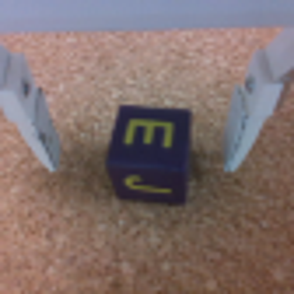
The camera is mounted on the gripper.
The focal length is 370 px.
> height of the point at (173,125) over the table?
Its height is 3.6 cm.
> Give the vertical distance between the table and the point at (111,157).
Its height is 3.4 cm.
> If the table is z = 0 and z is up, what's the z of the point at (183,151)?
It's 3.6 cm up.
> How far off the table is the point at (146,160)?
It's 3.4 cm up.
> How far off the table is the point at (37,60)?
It's 0.0 cm up.
